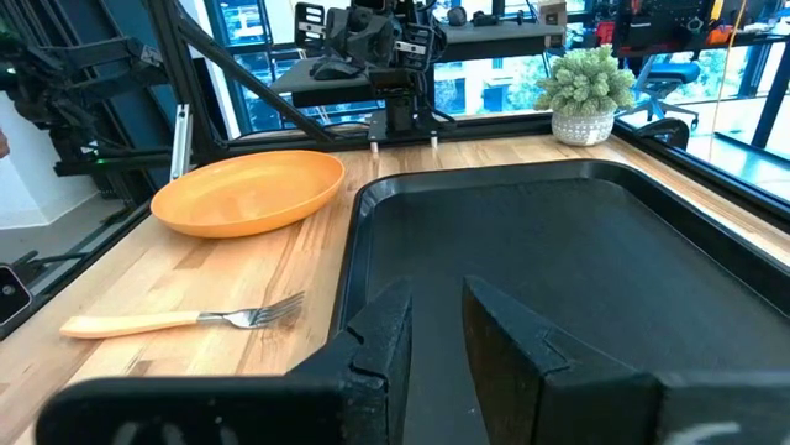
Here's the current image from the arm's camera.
| the yellow-orange handle at column 83, row 326 offset left or right of the fingertips | 28.0 centimeters left. |
| end effector advance needed to reach the yellow-orange handle at column 83, row 326 | 18.5 centimeters. |
